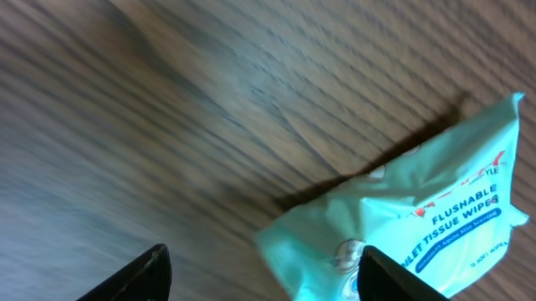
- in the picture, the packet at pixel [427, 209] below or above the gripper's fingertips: above
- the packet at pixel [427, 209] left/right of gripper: right
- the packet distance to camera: 4.9 inches
